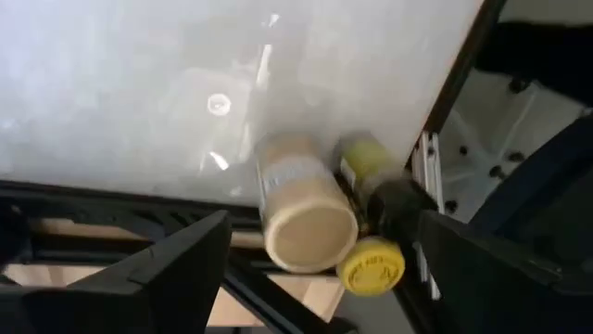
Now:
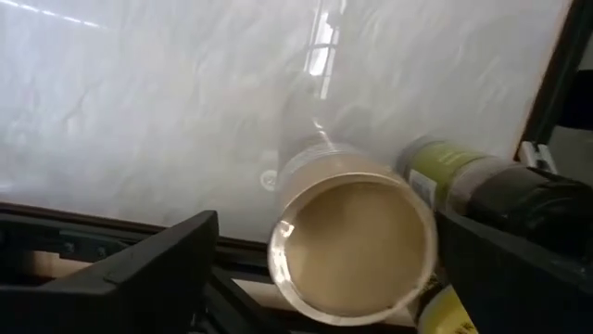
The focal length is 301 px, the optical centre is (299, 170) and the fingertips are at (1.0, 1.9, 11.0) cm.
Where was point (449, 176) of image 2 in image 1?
[364, 173]
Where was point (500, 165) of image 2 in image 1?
[393, 174]
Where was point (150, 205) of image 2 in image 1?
[142, 180]
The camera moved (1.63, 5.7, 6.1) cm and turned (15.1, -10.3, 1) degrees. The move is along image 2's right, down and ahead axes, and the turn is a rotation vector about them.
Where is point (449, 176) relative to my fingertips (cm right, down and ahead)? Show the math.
Match in image 1: (364, 173)
Lens distortion: small
With the camera's turn undone = (364, 173) rotated by (-15.1, 10.3, -1) degrees = (429, 256)
Disparity in y = 256 - 176 = 80 px
Pixels from centre = 256 - 170 = 86 px
Depth = (focal length · move down - pixels from centre · move ahead) / disparity = (301 · 5.7 - 86 · 6.1) / 80 = (1715.7 - 524.6) / 80 = 1191.1 / 80 = 14.9 cm
Right of the camera = (x - centre x) · depth / focal length = (449 - 299) · 14.9 / 301 = 7.4 cm
Down from the camera = (y - centre y) · depth / focal length = (176 - 170) · 14.9 / 301 = 0.3 cm
Offset = (right, down, depth) - fingertips = (7.4, 0.3, 14.9) - (1.0, 1.9, 11.0) = (6.4, -1.6, 3.9) cm
Would closing now pinch that exact spot? no
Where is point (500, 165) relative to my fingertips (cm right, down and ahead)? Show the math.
Match in image 1: (393, 174)
Lens distortion: small
With the camera's turn undone = (393, 174) rotated by (-15.1, 10.3, -1) degrees = (463, 257)
Disparity in y = 257 - 165 = 92 px
Pixels from centre = 257 - 170 = 87 px
Depth = (focal length · move down - pixels from centre · move ahead) / disparity = (301 · 5.7 - 87 · 6.1) / 92 = (1715.7 - 530.7) / 92 = 1185 / 92 = 12.9 cm
Right of the camera = (x - centre x) · depth / focal length = (500 - 299) · 12.9 / 301 = 8.6 cm
Down from the camera = (y - centre y) · depth / focal length = (165 - 170) · 12.9 / 301 = -0.2 cm
Offset = (right, down, depth) - fingertips = (8.6, -0.2, 12.9) - (1.0, 1.9, 11.0) = (7.6, -2.1, 1.9) cm
Would closing now pinch that exact spot? no
